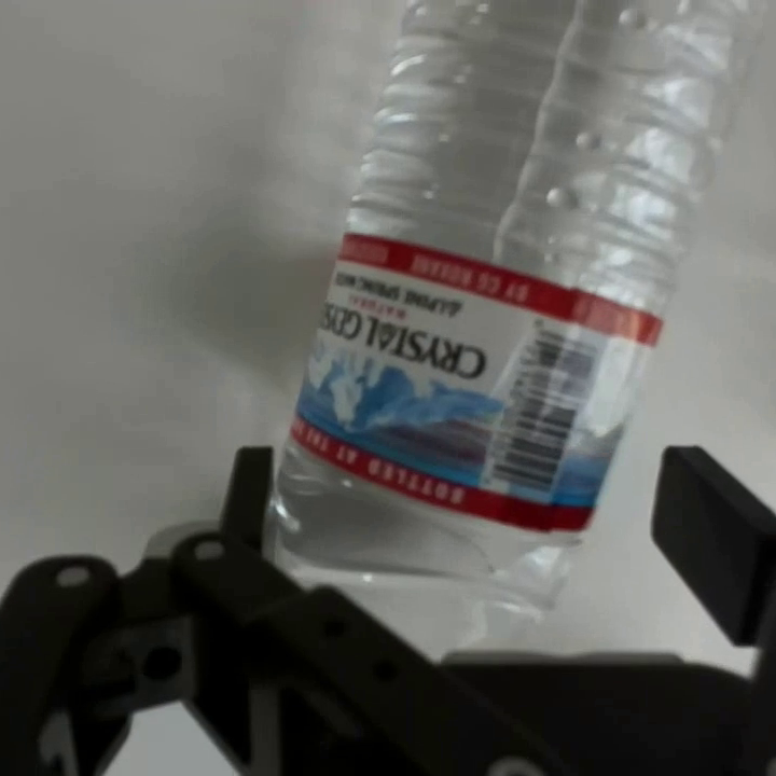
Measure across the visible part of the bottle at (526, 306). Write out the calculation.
Actual size ≈ 5.7 cm
Opposite edges: (339, 250), (654, 345)
Apparent size = √((654 − 339)² + (345 − 250)²) = 329 px
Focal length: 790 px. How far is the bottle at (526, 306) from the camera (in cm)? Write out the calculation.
Depth = focal length × actual size / apparent size = 790 × 5.7 / 329 = 13.7 cm
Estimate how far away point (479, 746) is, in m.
0.073
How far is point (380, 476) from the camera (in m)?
0.132
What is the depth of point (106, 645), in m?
0.105
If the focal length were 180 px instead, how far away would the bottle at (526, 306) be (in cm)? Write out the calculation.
Depth = focal length × actual size / apparent size = 180 × 5.7 / 329 = 3.1 cm
